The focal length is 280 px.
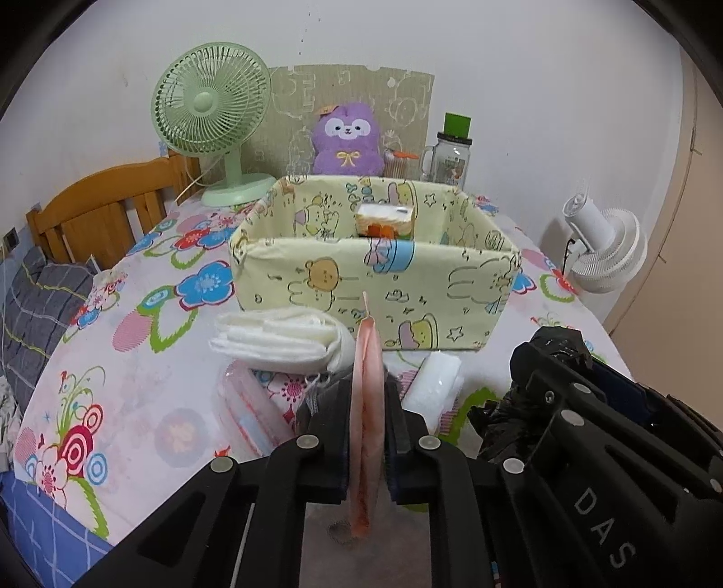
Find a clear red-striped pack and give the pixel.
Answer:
[249,407]

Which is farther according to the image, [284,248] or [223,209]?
[223,209]

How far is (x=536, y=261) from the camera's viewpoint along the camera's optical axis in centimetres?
37.0

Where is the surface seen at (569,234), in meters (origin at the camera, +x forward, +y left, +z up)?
(0.718, -0.688, 0.275)

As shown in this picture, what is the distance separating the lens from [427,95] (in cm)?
47.2

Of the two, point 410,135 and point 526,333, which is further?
point 410,135

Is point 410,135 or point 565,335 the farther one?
point 410,135

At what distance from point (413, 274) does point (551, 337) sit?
9.0 centimetres

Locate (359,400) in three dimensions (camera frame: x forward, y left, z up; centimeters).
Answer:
(8.7, 0.2, -2.7)

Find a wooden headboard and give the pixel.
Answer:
(100, 213)

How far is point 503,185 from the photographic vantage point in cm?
62.5

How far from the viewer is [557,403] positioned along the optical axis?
0.074 m

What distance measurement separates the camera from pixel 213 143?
13.75 inches

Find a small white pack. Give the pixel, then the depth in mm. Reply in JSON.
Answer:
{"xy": [434, 380], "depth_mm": 188}

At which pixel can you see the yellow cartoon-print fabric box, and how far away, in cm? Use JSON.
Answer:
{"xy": [375, 281], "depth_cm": 16.9}

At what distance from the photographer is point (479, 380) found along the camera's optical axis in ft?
0.682

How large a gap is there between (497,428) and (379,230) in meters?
0.200

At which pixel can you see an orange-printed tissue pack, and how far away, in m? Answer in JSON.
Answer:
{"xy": [384, 220], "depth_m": 0.241}

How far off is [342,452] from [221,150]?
506 mm

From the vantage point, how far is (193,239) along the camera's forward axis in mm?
355

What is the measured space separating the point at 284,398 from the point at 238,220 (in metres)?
0.335

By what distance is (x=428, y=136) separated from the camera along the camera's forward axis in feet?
1.786

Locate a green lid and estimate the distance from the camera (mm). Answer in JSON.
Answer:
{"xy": [457, 124], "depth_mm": 416}
